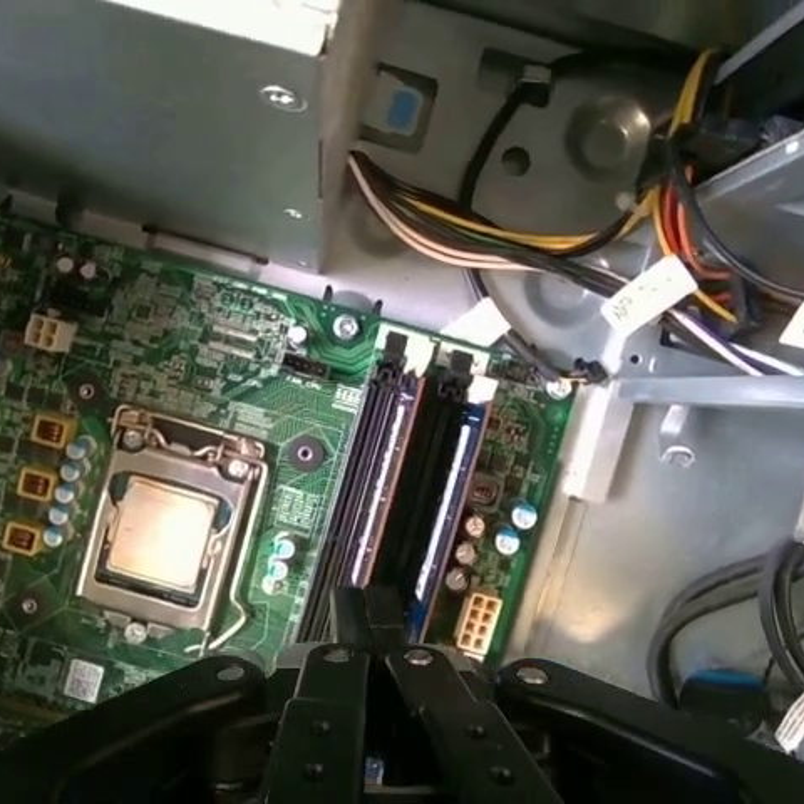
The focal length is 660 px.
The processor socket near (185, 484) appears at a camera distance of 21.4 cm.
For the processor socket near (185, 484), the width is 4.9 cm.
